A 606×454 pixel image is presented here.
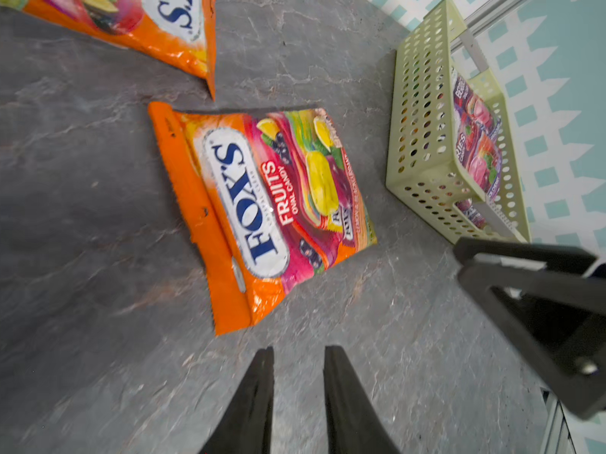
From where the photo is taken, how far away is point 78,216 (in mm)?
126

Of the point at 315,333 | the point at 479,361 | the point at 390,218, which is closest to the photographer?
the point at 315,333

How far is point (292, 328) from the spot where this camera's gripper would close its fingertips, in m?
0.097

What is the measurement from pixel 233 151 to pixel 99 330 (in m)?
0.118

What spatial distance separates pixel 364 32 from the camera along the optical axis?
357mm

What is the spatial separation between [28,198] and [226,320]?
114mm

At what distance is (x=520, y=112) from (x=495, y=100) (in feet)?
0.376

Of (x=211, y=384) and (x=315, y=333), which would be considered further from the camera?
(x=315, y=333)

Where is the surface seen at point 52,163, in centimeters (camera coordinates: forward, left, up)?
(12.3, 12.6, 3.0)

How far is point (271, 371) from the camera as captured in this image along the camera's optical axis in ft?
0.283

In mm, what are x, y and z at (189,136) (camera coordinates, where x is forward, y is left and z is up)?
(155, 71, 54)

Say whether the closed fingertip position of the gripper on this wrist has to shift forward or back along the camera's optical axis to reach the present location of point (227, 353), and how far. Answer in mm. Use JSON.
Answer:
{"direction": "forward", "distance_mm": 62}

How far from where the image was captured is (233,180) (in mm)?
163

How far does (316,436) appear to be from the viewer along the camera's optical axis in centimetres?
18.4

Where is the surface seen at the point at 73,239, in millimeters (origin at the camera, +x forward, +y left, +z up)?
(123, 114, -6)

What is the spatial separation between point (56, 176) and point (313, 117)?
0.593ft

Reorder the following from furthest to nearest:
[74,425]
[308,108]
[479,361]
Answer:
[479,361] > [308,108] > [74,425]

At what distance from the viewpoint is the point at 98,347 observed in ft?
0.399

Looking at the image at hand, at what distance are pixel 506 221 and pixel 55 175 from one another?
0.389m

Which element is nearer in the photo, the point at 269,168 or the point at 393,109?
the point at 269,168

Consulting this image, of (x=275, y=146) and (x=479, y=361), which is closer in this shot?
(x=275, y=146)

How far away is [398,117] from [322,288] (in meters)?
0.244

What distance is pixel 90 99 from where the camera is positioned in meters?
0.138

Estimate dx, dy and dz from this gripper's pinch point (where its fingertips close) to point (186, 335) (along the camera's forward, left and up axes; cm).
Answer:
(5.0, 6.5, -1.1)

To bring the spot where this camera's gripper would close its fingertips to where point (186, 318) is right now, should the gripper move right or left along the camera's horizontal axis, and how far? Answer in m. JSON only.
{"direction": "left", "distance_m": 0.065}

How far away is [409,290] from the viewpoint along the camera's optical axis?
0.968ft

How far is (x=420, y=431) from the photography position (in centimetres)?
25.6
